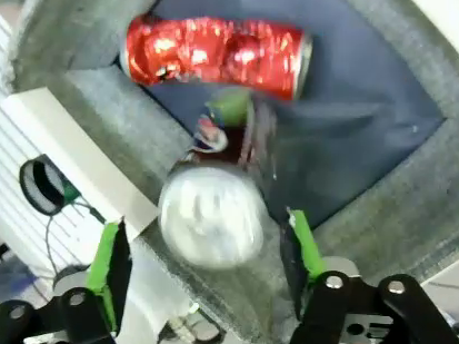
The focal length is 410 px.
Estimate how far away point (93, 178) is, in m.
0.266
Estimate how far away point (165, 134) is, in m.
0.326
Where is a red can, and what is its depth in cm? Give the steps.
Location: (216, 55)
Edge pixels: (214, 81), (220, 19)
Size in pixels = sqrt((220 - 214)**2 + (81 - 19)**2) = 62 px
Real size ~ 4.1 cm
Depth = focal length * real size / size in pixels = 410 * 4.1 / 62 = 27.1 cm
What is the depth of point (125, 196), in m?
0.275
